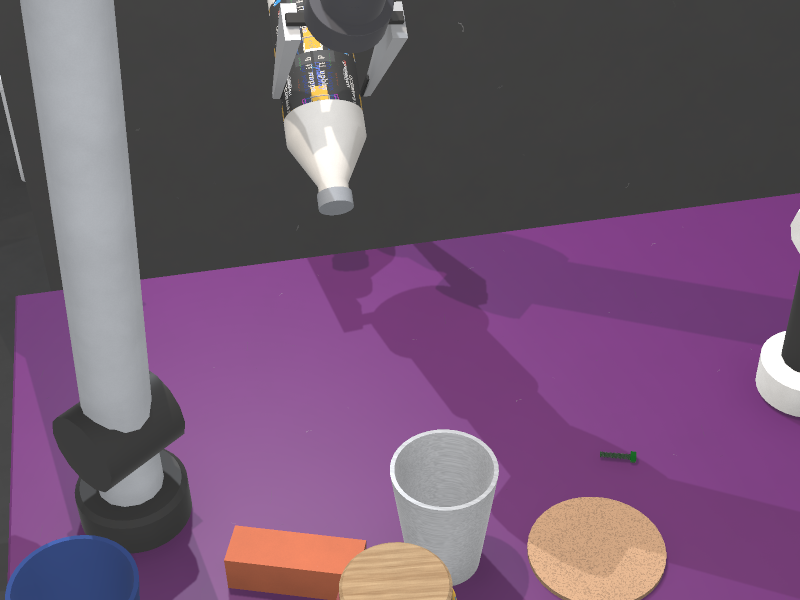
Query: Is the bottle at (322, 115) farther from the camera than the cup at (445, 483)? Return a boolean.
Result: True
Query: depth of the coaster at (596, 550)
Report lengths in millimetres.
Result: 990
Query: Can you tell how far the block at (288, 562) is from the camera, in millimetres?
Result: 954
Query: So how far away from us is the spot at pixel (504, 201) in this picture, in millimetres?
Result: 1620
